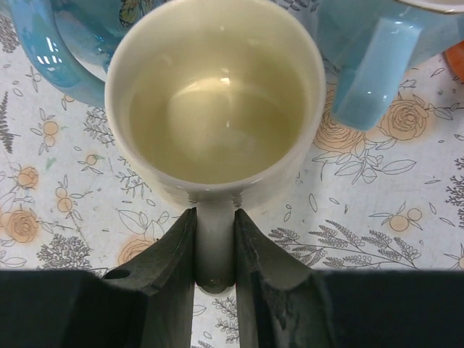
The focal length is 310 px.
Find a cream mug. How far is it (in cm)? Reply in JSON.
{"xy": [221, 32], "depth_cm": 14.4}
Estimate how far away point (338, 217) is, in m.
0.209
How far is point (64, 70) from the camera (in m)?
0.138
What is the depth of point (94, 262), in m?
0.240
